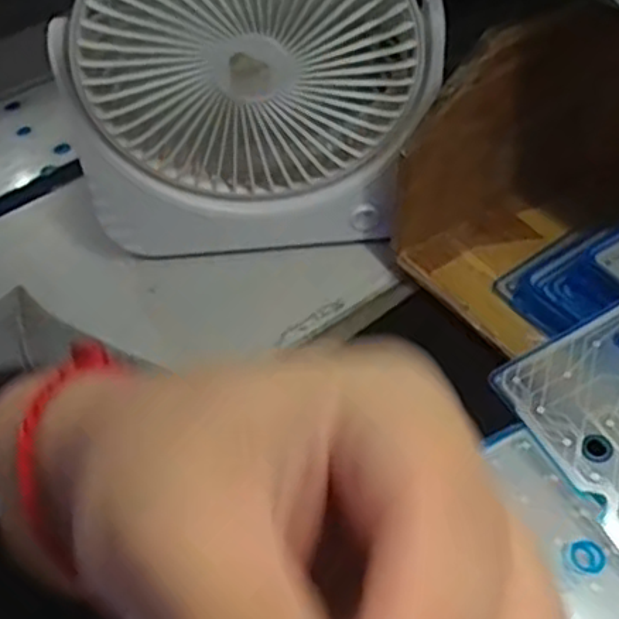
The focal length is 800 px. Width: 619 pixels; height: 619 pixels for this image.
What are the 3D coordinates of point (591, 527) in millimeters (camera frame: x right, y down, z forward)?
(104, 80, 294)

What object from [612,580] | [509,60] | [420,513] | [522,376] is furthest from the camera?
[509,60]

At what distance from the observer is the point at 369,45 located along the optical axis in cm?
38.2

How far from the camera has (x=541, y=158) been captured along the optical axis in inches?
18.71

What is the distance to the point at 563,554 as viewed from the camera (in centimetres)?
28.9

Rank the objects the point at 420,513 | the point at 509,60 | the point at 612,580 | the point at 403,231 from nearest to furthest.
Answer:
the point at 420,513 < the point at 612,580 < the point at 509,60 < the point at 403,231

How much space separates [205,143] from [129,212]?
63mm

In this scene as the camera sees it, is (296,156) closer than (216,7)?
No

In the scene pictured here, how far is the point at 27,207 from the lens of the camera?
1.689 ft

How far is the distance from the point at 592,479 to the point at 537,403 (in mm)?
38

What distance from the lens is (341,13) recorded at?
0.365m

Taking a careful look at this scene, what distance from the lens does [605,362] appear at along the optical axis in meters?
0.334

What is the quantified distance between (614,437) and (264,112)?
229 mm

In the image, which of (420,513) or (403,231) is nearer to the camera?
(420,513)

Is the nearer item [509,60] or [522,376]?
[522,376]

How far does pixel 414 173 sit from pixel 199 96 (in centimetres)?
11.7

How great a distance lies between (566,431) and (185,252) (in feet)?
0.819

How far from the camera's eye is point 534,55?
401 millimetres

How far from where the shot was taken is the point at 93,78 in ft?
1.267

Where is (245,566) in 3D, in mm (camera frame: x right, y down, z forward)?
(-11, 44, 138)

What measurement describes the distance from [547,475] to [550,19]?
0.224m

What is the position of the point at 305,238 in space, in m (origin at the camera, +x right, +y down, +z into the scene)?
(-0.002, -0.042, 0.469)

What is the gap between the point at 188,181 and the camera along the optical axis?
0.439 meters
